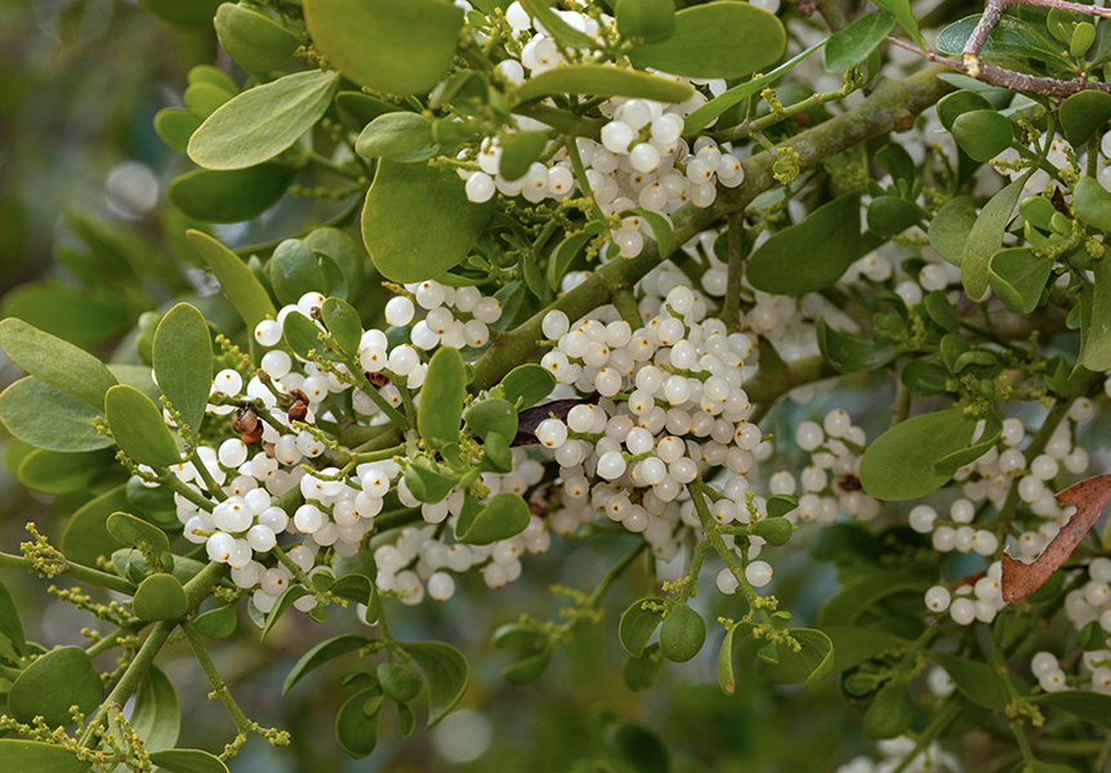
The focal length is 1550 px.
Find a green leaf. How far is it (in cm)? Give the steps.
Position in the image: (602, 84)
Opposite edges: (525, 81), (692, 89)
Size in pixels = √((692 − 525)² + (89 − 81)²) = 167 px
Real size ≈ 2.7 cm
Distance from the camera = focal length × real size ÷ size in pixels = 1550 × 2.7 ÷ 167 = 25.1 cm
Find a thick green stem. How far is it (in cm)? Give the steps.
Position in the image: (730, 201)
Opposite edges: (471, 387), (942, 70)
Size in pixels = √((942 − 471)² + (387 − 70)²) = 568 px
Real size ≈ 11.5 cm
Distance from the camera = focal length × real size ÷ size in pixels = 1550 × 11.5 ÷ 568 = 31.4 cm
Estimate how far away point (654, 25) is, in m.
0.26
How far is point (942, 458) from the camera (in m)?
0.31
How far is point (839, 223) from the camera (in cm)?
33.3
